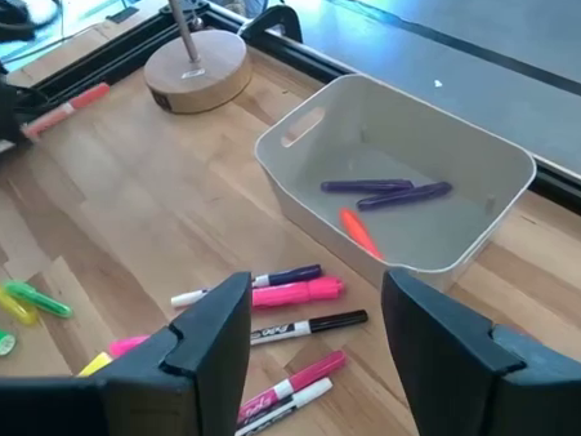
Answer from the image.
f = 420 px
- What's the camera's distance to the spot at (521, 17) in millimeters? Reply in plain English.
- Along the camera's viewing axis, the spot at (521, 17) is 2014mm out.
- What's the camera's distance to the spot at (384, 118) in millimeters? Reply in plain English.
- Along the camera's viewing axis, the spot at (384, 118) is 407mm out.
- What's the camera's distance to the spot at (219, 302) in millimeters? Reply in plain English.
- Along the camera's viewing axis, the spot at (219, 302) is 85mm out.
- What's the camera's distance to the spot at (514, 114) in millimeters? Reply in plain English.
- Along the camera's viewing axis, the spot at (514, 114) is 1652mm out.
